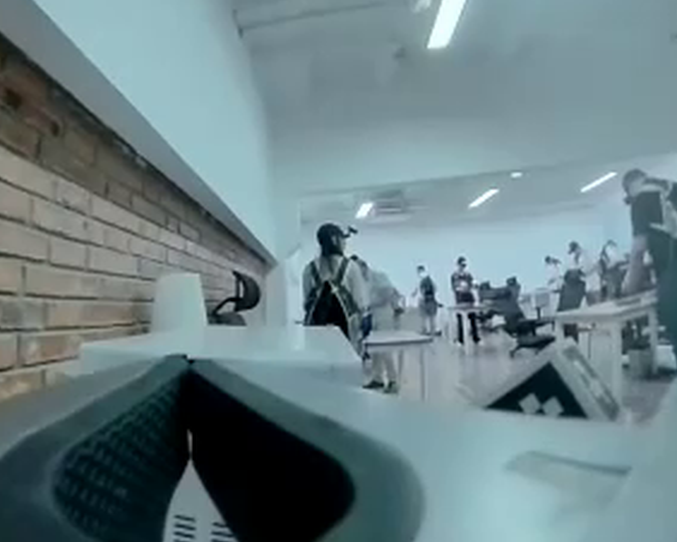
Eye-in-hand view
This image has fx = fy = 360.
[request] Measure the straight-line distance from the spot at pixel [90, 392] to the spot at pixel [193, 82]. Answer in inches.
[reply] My estimate is 44.5in.
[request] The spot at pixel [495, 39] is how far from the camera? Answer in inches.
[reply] About 126.9in from the camera.
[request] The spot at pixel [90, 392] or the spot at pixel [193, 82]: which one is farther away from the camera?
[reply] I'd go with the spot at pixel [193, 82].
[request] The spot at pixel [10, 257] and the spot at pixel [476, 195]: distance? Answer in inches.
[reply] roughly 219.6in
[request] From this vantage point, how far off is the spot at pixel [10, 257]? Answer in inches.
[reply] Roughly 15.8in.
